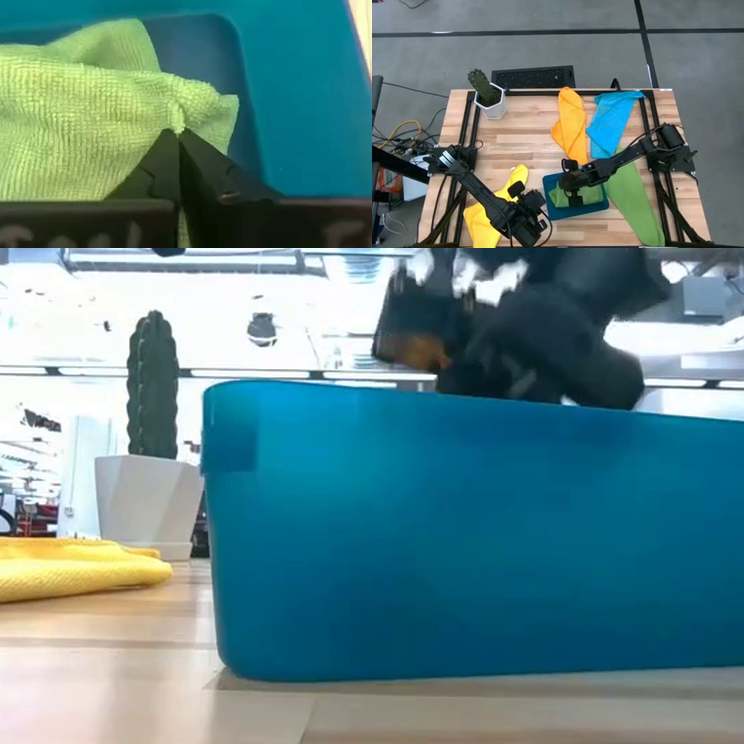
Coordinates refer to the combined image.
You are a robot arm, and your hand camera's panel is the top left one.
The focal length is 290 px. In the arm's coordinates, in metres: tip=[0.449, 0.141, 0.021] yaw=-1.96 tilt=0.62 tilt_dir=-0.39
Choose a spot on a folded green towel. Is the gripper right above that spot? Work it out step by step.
Folded green towel: pixel (75, 114)
Spot straight below the gripper: (174, 138)
Error right in the picture ≈ -0.036 m
Error up in the picture ≈ 0.008 m
Picture right, in the arm's axes = (cos(yaw), sin(yaw)) = (cos(-1.96), sin(-1.96)) = (-0.379, -0.925)
Picture up, in the arm's axes = (-sin(yaw), cos(yaw)) = (0.925, -0.379)
Move = error right · picture right + error up · picture up = -0.036 · (-0.379, -0.925) + 0.008 · (0.925, -0.379) = (0.021, 0.030) m
Target = tip + move = (0.449, 0.141) + (0.021, 0.030) = (0.470, 0.171) m
Length of the move = √(0.021² + 0.030²) = 0.037 m
Lined up (within 0.02 m)? 0.037 ≥ 0.02, so no
